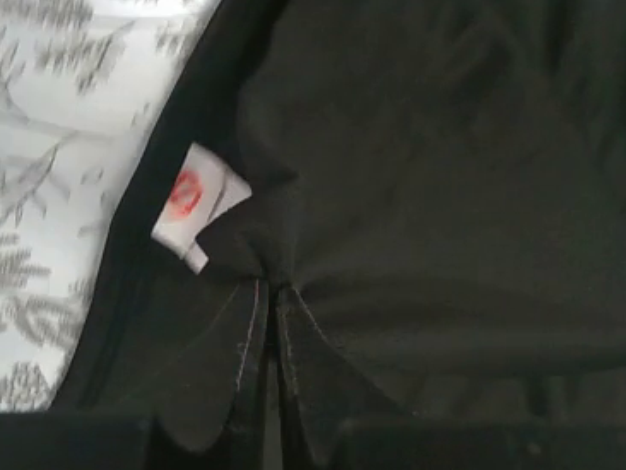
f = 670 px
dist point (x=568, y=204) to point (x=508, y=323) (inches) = 1.9
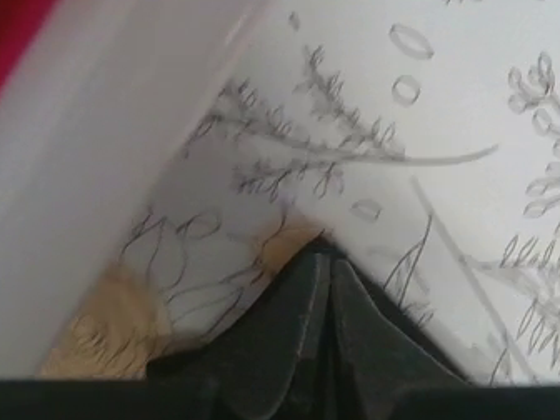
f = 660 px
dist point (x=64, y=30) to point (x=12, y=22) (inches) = 0.4
